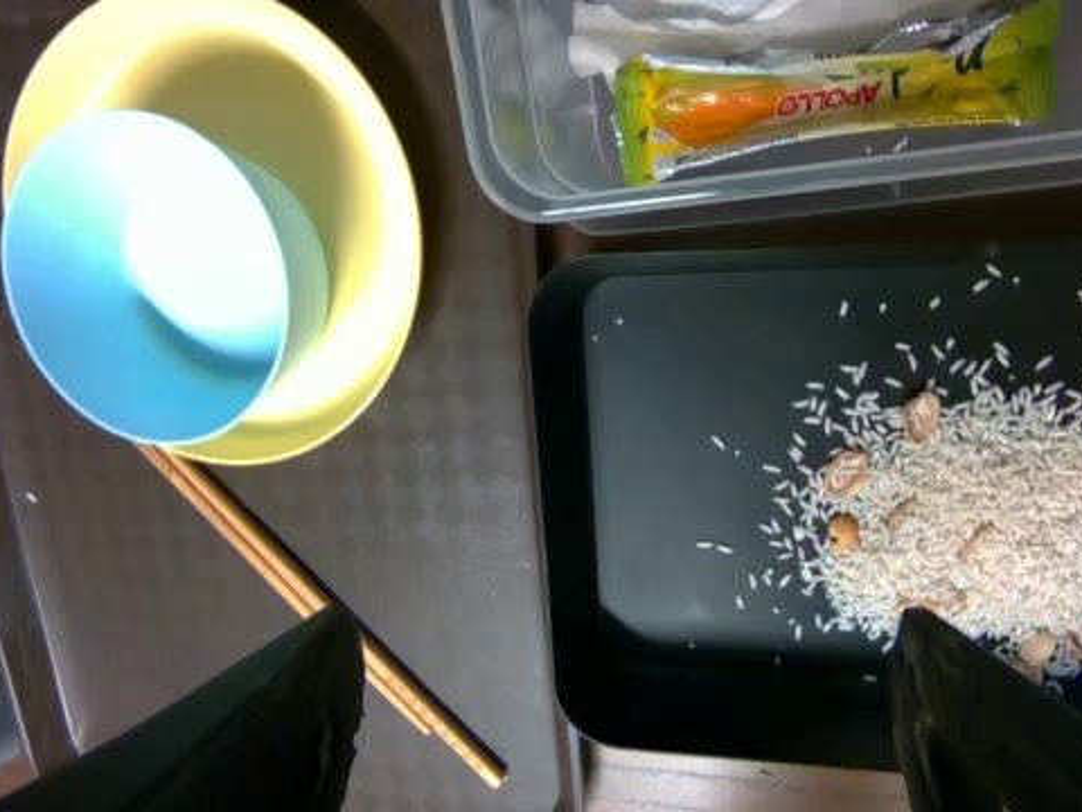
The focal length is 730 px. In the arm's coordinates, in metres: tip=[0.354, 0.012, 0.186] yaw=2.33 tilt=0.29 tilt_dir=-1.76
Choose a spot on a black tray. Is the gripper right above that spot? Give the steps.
Black tray: at (681, 339)
Going straight down, the gripper lands at: (708, 398)
Offset right in the picture ≈ -0.010 m
Offset up in the picture ≈ 0.022 m
Picture right, in the arm's axes = (cos(yaw), sin(yaw)) = (cos(2.33), sin(2.33)) = (-0.688, 0.725)
Picture up, in the arm's axes = (-sin(yaw), cos(yaw)) = (-0.725, -0.688)
Move = offset right * picture right + offset up * picture up = -0.010 * (-0.688, 0.725) + 0.022 * (-0.725, -0.688) = (-0.009, -0.022) m
Goal = tip + move = (0.354, 0.012) + (-0.009, -0.022) = (0.345, -0.010) m
Distance to move = sqrt((-0.009)^2 + (-0.022)^2) = 0.024 m
Lined up (within 0.02 m)? 0.024 >= 0.02, so no
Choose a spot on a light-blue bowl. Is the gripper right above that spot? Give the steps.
Light-blue bowl: at (165, 274)
Going straight down, the gripper lands at: (708, 398)
Offset right in the picture ≈ -0.230 m
Offset up in the picture ≈ 0.046 m
Picture right, in the arm's axes = (cos(yaw), sin(yaw)) = (cos(2.33), sin(2.33)) = (-0.688, 0.725)
Picture up, in the arm's axes = (-sin(yaw), cos(yaw)) = (-0.725, -0.688)
Move = offset right * picture right + offset up * picture up = -0.230 * (-0.688, 0.725) + 0.046 * (-0.725, -0.688) = (0.125, -0.198) m
Goal = tip + move = (0.354, 0.012) + (0.125, -0.198) = (0.479, -0.186) m
Distance to move = sqrt(0.125^2 + (-0.198)^2) = 0.234 m
Lined up (within 0.02 m)? 0.234 >= 0.02, so no
